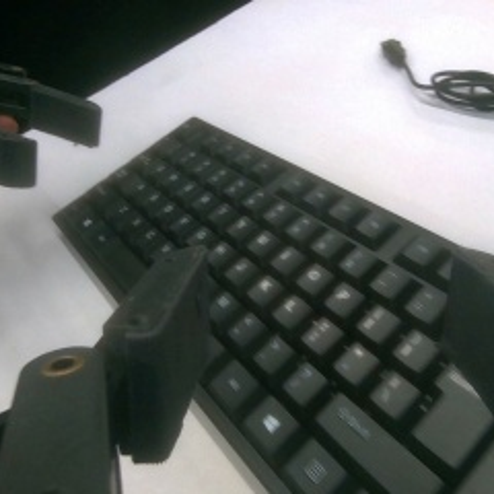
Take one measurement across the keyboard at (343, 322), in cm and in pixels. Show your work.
True span ~ 12.7 cm
Endpoints: (216, 424), (446, 241)
Apparent span = sqrt((446 - 216)**2 + (424 - 241)**2) = 294 px
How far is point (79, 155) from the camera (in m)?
0.384
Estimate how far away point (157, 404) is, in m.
0.068
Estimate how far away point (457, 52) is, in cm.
35.2
